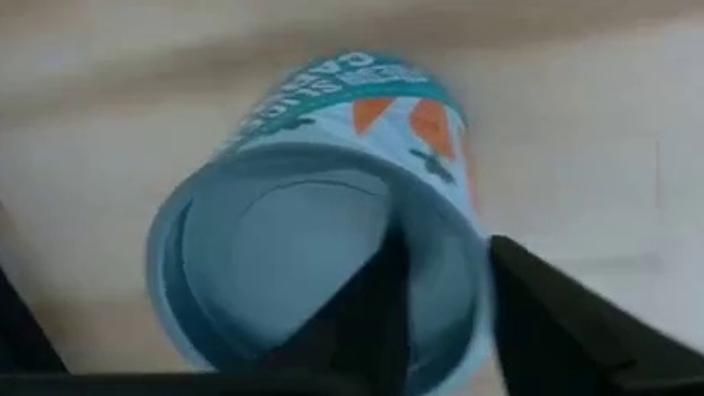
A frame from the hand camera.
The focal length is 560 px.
The depth at point <494, 278> is 0.095 m.
The distance from the camera to the blue-topped can at <297, 264> is 0.111 m.
The camera is separated from point <292, 79> by 0.130 m.
